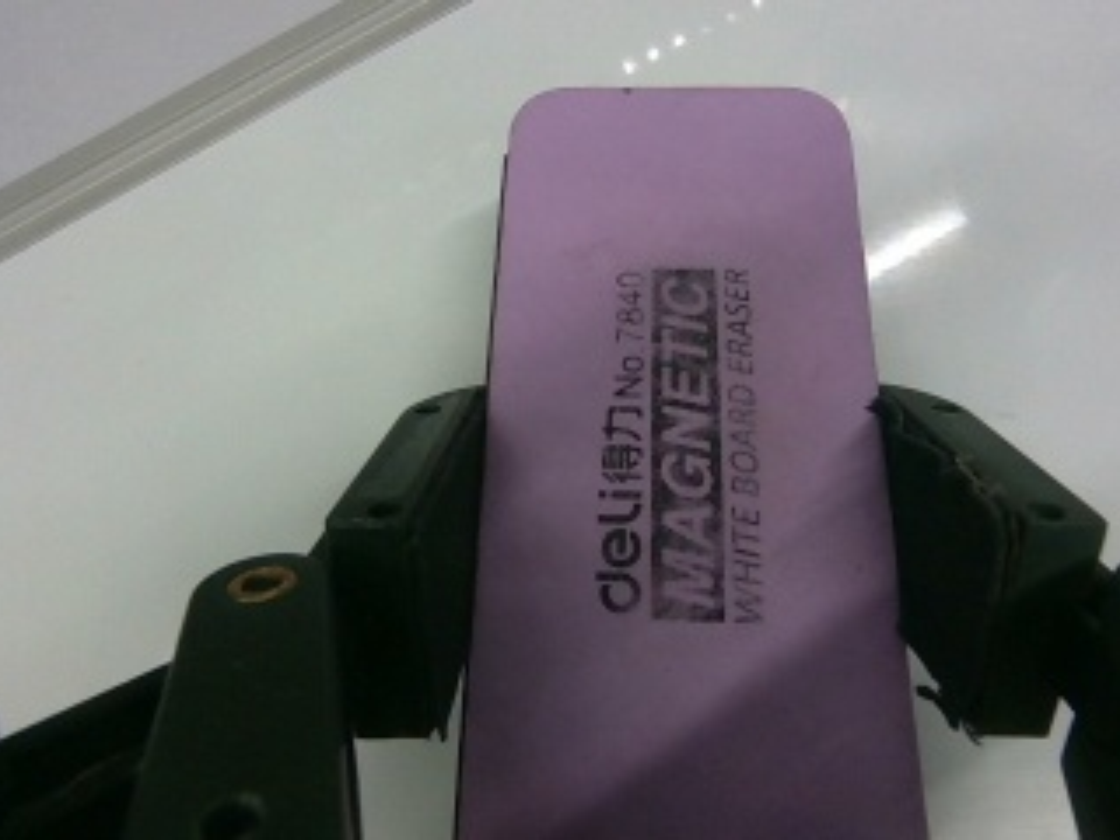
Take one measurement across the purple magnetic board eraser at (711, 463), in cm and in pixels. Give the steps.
Physical size ≈ 4.5 cm
Edges: (488, 463), (880, 463)
Size in the image = 880 − 488 = 392 px
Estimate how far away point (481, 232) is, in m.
0.147
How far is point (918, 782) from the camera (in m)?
0.076
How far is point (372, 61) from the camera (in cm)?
16.5
